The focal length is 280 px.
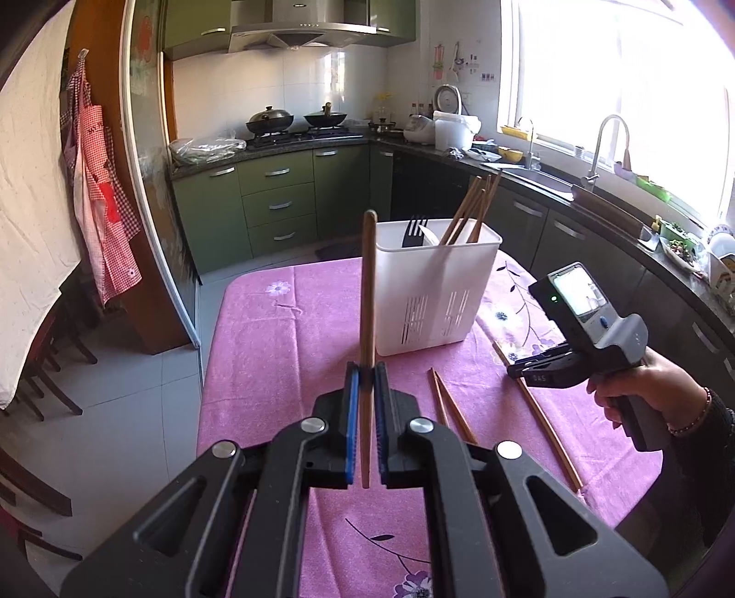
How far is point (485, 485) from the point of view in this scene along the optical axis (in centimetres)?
6.3

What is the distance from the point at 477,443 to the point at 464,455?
0.245m

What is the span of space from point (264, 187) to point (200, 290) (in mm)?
793

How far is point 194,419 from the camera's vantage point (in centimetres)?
96.2

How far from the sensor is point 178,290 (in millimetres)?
1173

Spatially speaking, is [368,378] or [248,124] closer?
[368,378]

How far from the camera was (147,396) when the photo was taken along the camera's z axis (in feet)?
3.309

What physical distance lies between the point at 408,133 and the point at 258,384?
1.611 m

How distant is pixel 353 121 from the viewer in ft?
6.345

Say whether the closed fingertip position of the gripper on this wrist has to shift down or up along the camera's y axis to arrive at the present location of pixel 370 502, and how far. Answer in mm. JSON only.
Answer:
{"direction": "down", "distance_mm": 153}

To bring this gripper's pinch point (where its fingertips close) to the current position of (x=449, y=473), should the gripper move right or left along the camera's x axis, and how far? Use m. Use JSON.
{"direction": "right", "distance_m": 0.021}

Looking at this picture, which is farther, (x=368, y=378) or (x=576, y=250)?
(x=576, y=250)

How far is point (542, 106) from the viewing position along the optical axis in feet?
3.666

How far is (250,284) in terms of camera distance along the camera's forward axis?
0.487m

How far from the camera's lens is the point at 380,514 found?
0.207 m

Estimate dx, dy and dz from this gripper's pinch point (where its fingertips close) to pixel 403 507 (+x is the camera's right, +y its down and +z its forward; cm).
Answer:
(3.7, 15.7, 8.2)

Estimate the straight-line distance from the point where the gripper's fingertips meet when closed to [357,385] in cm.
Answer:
2.6

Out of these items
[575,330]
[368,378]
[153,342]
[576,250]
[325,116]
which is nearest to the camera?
[368,378]

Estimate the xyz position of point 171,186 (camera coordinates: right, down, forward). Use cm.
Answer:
(-117.1, -69.7, 131.9)

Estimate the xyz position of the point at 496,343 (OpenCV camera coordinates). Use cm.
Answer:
(19.1, 6.0, 37.3)

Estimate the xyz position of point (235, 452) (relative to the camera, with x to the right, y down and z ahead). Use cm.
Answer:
(-3.5, 4.1, 6.3)

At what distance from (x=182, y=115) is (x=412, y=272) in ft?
7.057

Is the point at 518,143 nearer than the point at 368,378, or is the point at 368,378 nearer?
the point at 368,378

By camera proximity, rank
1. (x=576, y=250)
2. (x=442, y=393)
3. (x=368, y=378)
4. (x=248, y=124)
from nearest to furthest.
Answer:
(x=368, y=378) < (x=442, y=393) < (x=576, y=250) < (x=248, y=124)

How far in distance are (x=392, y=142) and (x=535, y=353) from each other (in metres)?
1.551

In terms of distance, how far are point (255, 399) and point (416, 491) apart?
0.208 meters

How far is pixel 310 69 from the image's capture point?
1598mm
